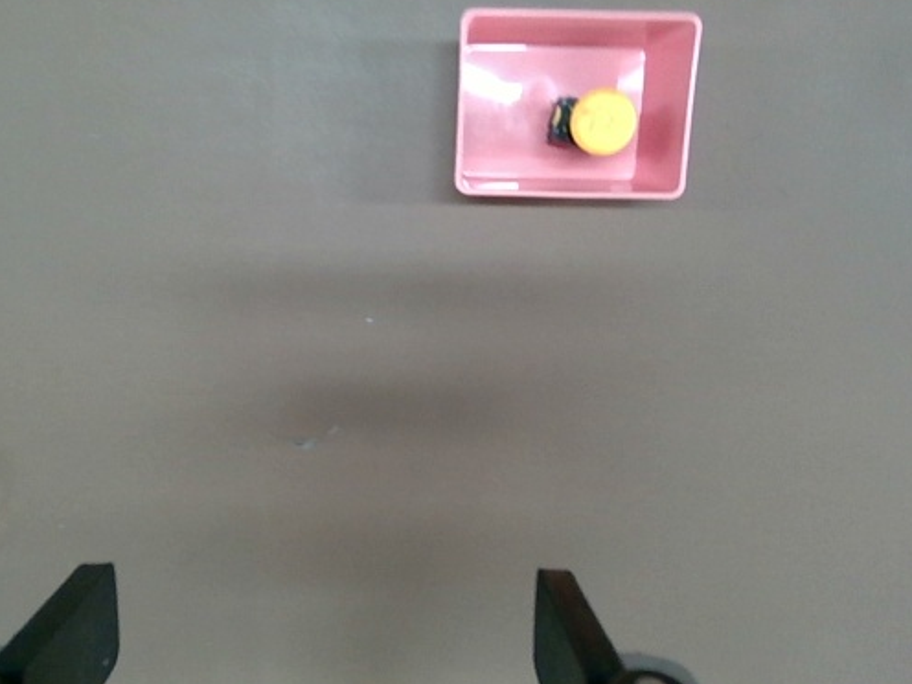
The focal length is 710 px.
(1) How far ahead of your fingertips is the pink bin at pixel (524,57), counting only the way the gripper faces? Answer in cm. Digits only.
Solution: 35.4
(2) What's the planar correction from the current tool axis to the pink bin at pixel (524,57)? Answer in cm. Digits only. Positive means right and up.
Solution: [11.5, 20.8]
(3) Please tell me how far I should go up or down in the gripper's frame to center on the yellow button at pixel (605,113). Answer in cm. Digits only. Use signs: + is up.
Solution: 15.7
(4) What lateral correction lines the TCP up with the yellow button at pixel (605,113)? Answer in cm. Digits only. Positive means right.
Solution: 14.8
